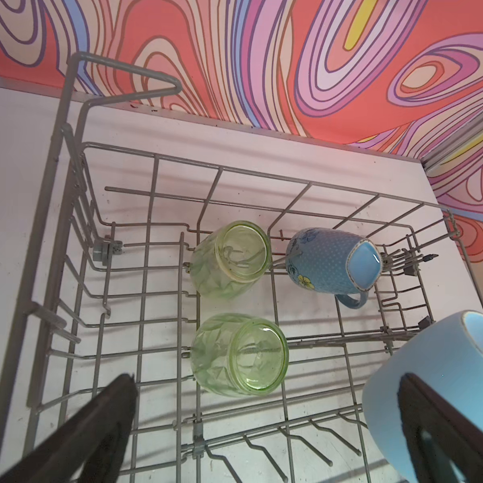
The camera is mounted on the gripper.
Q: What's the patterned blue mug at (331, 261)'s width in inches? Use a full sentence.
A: In reality, the patterned blue mug at (331, 261) is 2.9 inches wide.
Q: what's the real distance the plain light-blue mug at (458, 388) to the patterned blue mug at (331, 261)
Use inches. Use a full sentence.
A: Going straight from the plain light-blue mug at (458, 388) to the patterned blue mug at (331, 261) covers 6.2 inches.
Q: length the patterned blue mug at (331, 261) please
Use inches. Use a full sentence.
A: The span of the patterned blue mug at (331, 261) along its longest direction is 4.5 inches.
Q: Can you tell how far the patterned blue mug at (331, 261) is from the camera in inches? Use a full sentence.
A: The camera is separated from the patterned blue mug at (331, 261) by 11.9 inches.
